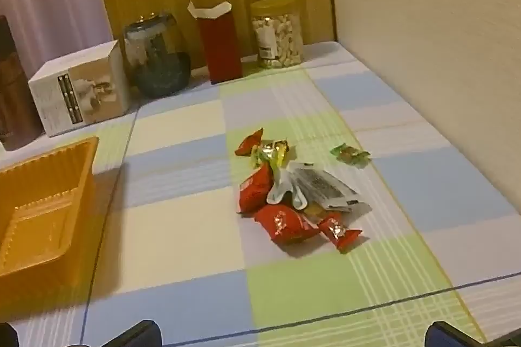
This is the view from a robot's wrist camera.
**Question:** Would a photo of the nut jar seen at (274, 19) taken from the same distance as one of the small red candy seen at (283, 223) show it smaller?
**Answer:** no

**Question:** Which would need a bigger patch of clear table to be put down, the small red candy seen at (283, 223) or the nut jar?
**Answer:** the nut jar

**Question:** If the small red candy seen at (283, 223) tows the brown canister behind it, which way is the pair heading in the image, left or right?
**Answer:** right

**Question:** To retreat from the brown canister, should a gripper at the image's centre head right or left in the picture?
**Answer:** right

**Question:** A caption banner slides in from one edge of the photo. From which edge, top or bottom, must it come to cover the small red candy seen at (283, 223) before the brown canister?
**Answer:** bottom

